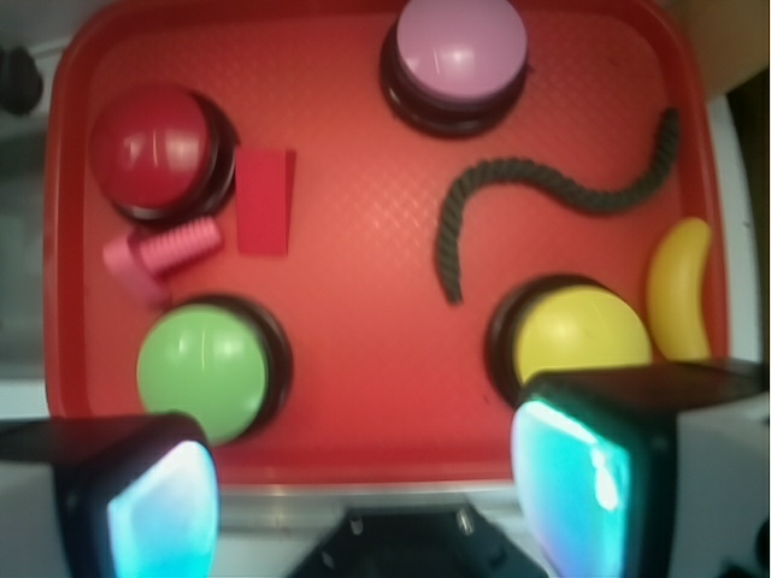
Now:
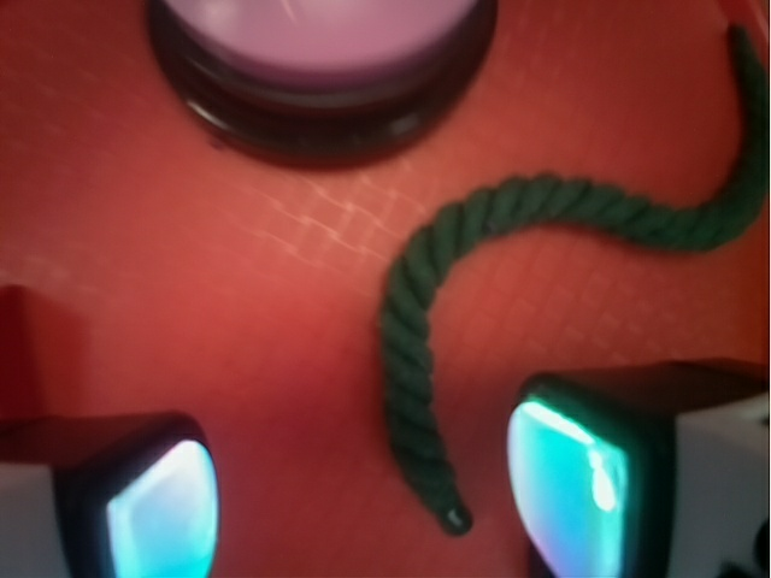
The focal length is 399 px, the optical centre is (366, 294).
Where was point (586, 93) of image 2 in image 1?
[560, 131]
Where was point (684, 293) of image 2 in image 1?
[589, 233]
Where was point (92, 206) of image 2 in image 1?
[335, 127]
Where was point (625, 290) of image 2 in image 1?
[557, 222]
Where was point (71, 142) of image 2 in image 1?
[332, 98]
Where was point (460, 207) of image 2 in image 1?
[488, 164]
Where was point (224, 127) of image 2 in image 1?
[401, 105]
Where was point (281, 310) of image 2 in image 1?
[401, 188]
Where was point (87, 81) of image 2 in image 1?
[344, 75]
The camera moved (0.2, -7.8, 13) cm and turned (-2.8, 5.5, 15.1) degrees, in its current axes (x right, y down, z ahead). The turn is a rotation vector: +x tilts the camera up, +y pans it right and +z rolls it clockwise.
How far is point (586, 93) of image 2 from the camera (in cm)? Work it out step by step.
In image 1: (560, 131)
Lens distortion: too large to triangulate
Estimated depth ≈ 10.7 cm
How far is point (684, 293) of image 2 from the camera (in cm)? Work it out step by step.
In image 1: (589, 233)
Lens distortion: too large to triangulate
Estimated depth ≈ 10.9 cm
